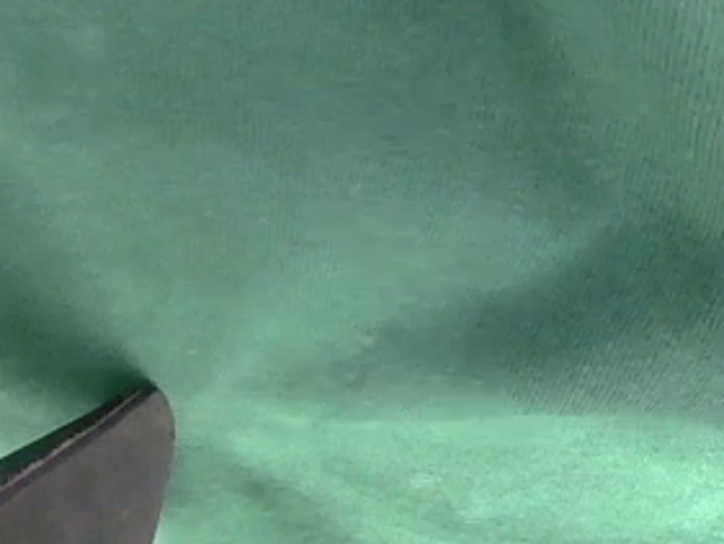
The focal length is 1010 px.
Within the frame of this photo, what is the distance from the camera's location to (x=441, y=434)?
0.14 metres

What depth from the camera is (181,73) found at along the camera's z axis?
11.9 cm

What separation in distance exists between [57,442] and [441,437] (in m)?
0.05

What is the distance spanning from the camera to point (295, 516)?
0.16 meters

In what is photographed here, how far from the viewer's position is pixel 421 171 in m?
0.12

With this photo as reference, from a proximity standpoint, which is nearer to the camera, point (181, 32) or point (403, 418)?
point (181, 32)

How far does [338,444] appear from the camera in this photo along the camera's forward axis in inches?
5.84

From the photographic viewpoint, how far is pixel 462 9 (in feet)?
0.36

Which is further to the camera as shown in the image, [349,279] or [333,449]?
[333,449]

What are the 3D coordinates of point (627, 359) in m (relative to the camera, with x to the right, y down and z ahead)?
(0.032, 0.011, 0.122)

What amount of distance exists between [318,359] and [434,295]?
2.0cm

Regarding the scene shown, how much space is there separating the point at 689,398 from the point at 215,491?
7.4 cm

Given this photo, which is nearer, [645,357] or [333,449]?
[645,357]

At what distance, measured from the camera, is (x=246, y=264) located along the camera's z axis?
0.421 ft

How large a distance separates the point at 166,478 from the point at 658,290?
0.08m

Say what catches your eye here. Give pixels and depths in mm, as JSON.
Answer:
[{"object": "green cloth", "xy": [493, 50], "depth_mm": 112}]

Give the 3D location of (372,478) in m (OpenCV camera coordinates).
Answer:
(0.001, 0.032, 0.152)

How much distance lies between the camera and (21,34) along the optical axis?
0.391ft
